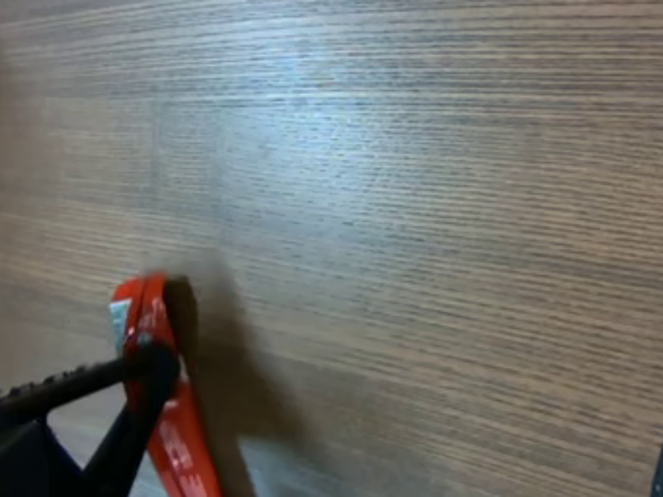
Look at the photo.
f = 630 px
| nearest to cam (the point at (98, 353)|the point at (496, 449)) | The point at (496, 449) |
| closest between the point at (646, 191) and the point at (75, 344) | The point at (646, 191) |
| camera depth of the point at (383, 277) | 243 millimeters |
| camera range to the point at (422, 203) | 233 millimeters |
| the point at (632, 443) camera range | 205 millimeters |
